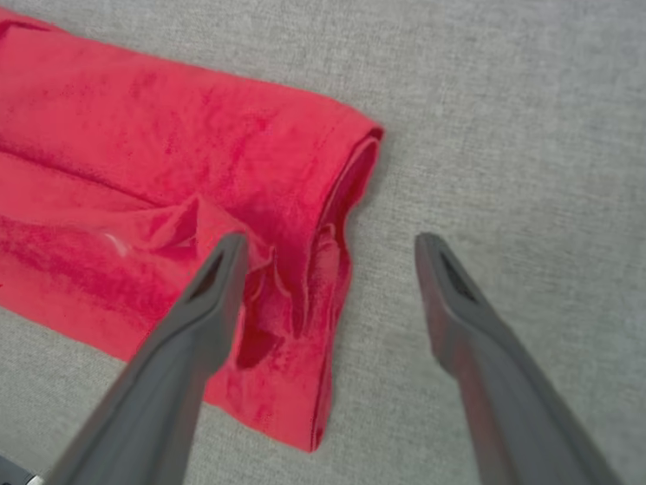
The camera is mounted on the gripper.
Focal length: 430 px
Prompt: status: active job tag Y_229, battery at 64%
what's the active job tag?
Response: the active job tag is Y_229.

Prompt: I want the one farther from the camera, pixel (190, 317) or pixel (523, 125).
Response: pixel (523, 125)

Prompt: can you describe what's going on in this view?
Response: a piece of soft red fabric lies folded and a bit rumpled on a grey, woven-looking surface. two dark grey gripper fingers reach in from the bottom, with the left one over part of the fabric. the right side of the surface is mostly clear.

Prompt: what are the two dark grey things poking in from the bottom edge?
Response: the gripper's fingers

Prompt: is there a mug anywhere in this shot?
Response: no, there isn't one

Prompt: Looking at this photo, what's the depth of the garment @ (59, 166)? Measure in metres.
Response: around 0.179 meters

